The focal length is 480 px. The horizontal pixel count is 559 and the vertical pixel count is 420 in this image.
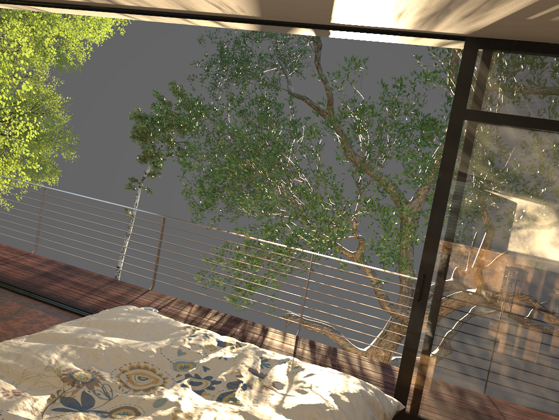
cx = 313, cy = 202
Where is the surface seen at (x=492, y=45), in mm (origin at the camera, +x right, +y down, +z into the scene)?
(1072, -940, 2881)

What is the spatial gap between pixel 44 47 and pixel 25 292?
41.0ft

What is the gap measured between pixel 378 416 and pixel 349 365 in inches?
74.4

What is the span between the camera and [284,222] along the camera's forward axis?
7.46m

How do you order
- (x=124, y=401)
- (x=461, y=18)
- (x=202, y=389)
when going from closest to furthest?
(x=124, y=401), (x=202, y=389), (x=461, y=18)

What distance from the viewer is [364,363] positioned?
4.03 m

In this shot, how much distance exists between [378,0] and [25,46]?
12.5 m

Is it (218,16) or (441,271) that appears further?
(218,16)

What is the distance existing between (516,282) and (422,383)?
855 mm

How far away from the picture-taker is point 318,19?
3046 millimetres

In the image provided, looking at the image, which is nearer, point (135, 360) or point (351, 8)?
point (135, 360)

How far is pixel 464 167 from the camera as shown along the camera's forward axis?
2943 millimetres

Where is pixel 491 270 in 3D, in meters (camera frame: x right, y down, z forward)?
(1.07, 0.41, 2.89)

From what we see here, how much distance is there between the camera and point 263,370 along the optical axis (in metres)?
2.21

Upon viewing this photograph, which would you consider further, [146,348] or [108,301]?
[108,301]

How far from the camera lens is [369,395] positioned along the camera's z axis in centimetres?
212

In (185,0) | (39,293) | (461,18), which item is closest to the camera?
(461,18)

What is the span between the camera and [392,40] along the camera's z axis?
146 inches

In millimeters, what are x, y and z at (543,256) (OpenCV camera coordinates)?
(1337, 312, 2796)

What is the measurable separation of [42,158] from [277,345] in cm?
1366

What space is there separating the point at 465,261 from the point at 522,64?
1206mm

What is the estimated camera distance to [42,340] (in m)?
2.08

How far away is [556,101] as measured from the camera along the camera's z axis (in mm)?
2772
